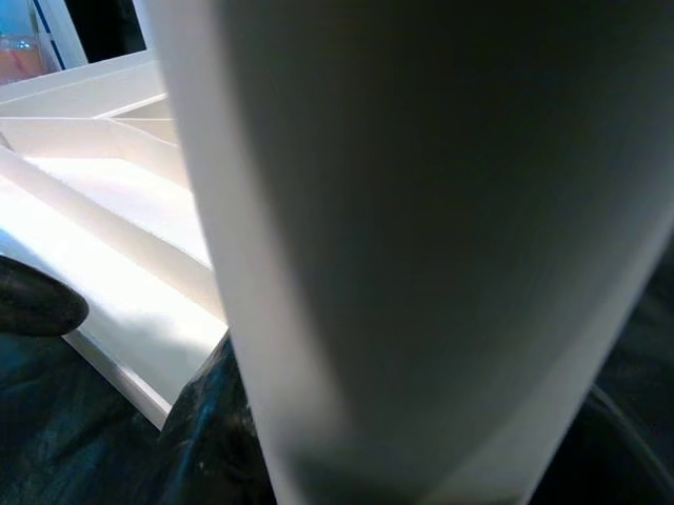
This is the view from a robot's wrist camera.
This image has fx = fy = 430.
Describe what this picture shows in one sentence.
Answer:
A large, pale, smooth object that narrows toward the bottom fills most of the view up close, with a shallow compartmented tray behind it on the left and dark, shiny material below.
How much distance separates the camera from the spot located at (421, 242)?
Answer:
4.8 cm.
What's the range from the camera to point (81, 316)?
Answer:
12.8 cm.
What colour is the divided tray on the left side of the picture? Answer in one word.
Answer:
White
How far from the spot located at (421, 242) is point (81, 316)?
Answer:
12.0 cm.
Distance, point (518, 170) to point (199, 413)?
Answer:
5.3 cm.
